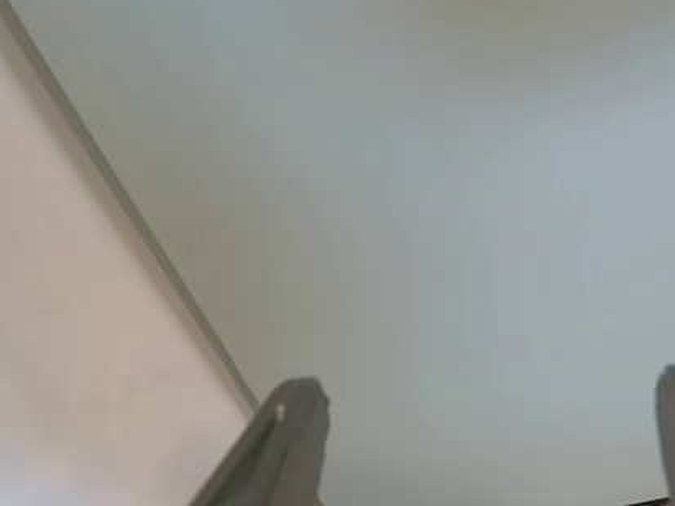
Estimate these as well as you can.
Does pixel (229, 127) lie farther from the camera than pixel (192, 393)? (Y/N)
N
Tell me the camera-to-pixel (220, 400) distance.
approx. 15.5 in
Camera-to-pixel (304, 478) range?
approx. 3.8 in
